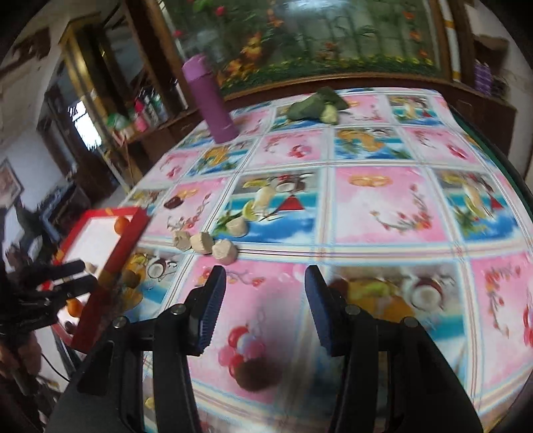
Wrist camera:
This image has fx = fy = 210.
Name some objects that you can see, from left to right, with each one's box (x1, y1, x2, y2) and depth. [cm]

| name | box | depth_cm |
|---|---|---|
| orange fruit | [114, 216, 130, 235] | 28.7 |
| pink bottle | [134, 99, 149, 133] | 150.0 |
| beige cork piece | [173, 230, 191, 251] | 23.3 |
| purple thermos bottle | [182, 54, 239, 143] | 39.0 |
| beige cork piece | [190, 232, 214, 254] | 21.3 |
| beige cork piece | [212, 239, 238, 265] | 20.0 |
| beige cork piece | [226, 216, 249, 237] | 22.5 |

